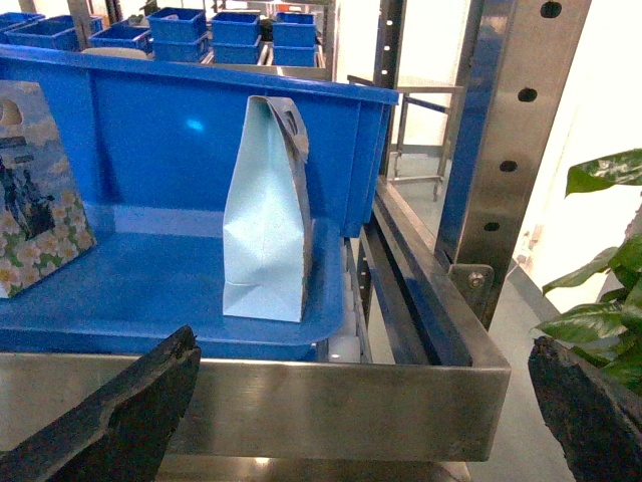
**How much reach is still needed along the approach axis to get level with the flower gift bag seen at (45,231)?**
0.223 m.

**In the left-right direction, how far is the flower gift bag seen at (45,231) from the fingers?**
Left 0.255 m.

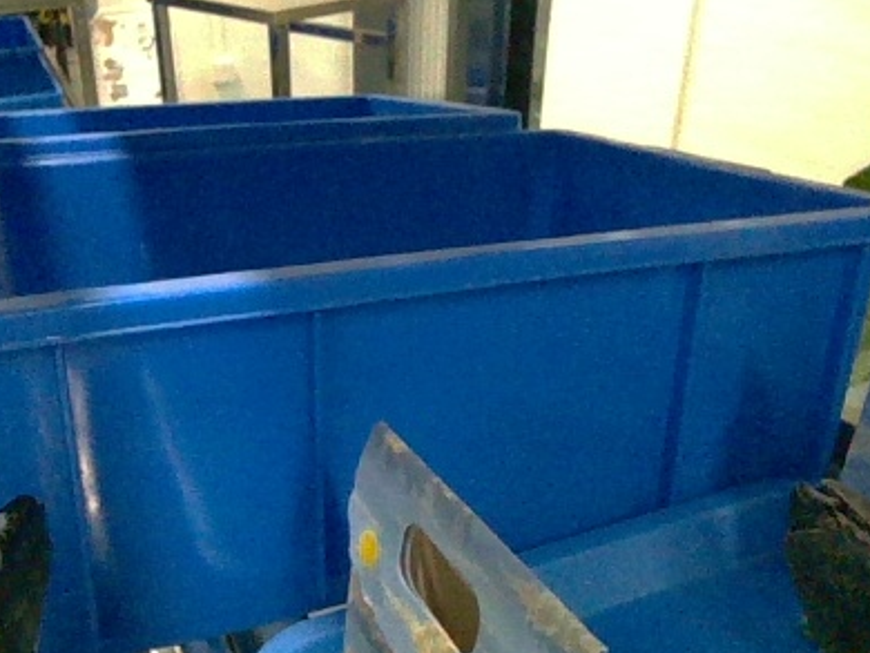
**How much reach is still needed along the approach axis to get level with the blue bin seen at (179,335)?**
0.209 m.

**In the left-right direction, how far is the blue bin seen at (179,335) from the fingers?**
Left 0.069 m.

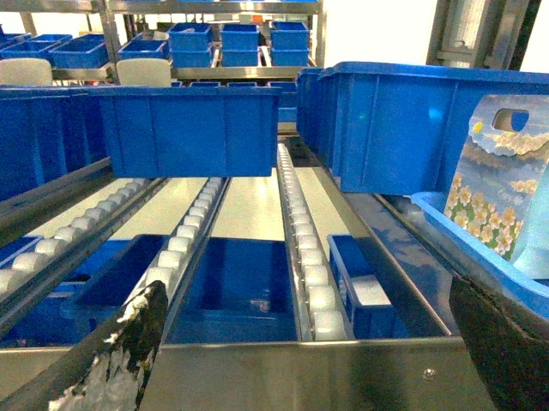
**How much reach is still needed along the approach axis to get level with the flower gift bag?**
0.192 m.

**In the left-right direction, how far is the flower gift bag from the fingers?**
Right 0.183 m.

